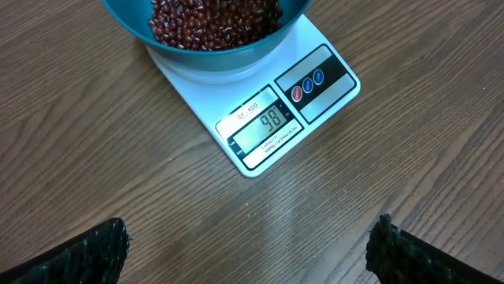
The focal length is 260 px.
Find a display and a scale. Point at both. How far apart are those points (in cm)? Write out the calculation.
Display: at (272, 119), depth ≈ 24.7 cm
Scale: at (263, 103), depth ≈ 24.7 cm
Gap in the image plane ≈ 1.7 cm
Depth gap = 24.7 − 24.7 = 0.0 cm
Total distance = √(gap in the image plane² + depth gap²) = √(1.7² + 0.0²) = 1.7 cm
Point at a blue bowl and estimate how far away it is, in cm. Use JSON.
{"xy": [213, 60], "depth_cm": 18.2}
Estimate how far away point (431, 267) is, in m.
0.067
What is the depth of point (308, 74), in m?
0.255
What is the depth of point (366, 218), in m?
0.249
